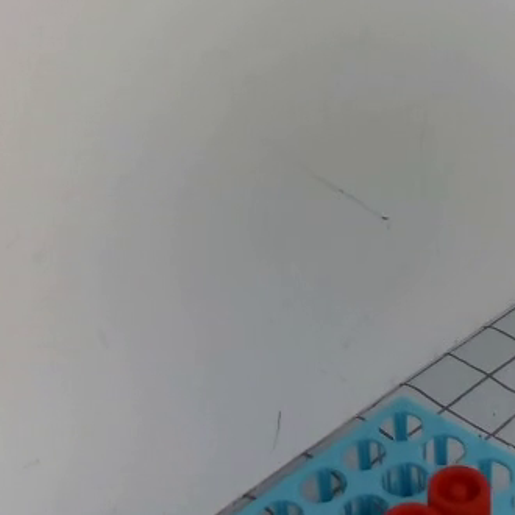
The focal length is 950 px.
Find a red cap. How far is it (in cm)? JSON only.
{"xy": [459, 489], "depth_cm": 46.1}
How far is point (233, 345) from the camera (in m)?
0.515
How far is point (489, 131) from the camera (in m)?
0.616
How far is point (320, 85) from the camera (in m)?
0.505
